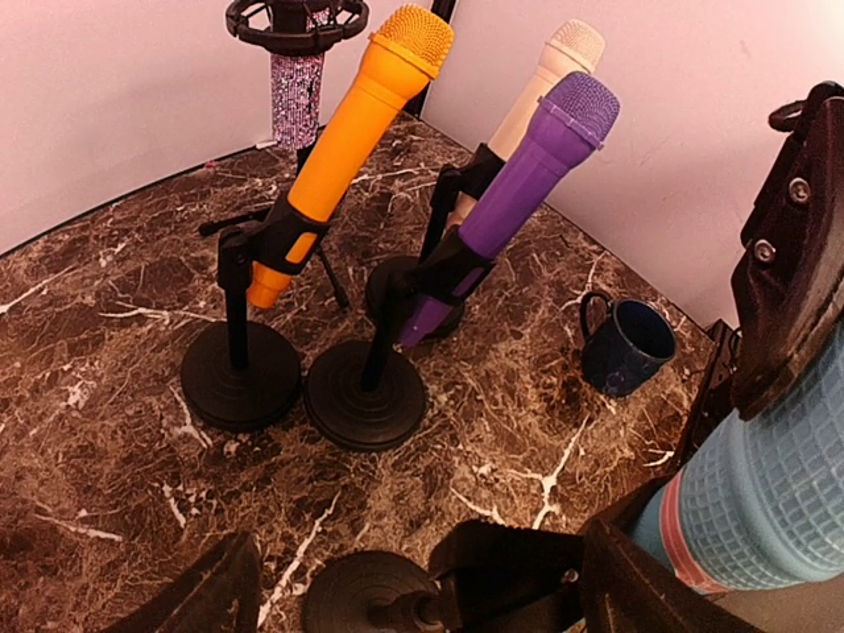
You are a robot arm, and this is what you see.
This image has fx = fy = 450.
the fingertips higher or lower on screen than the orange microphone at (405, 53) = lower
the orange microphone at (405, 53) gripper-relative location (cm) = left by 0.7, up by 13.2 and forward by 20.7
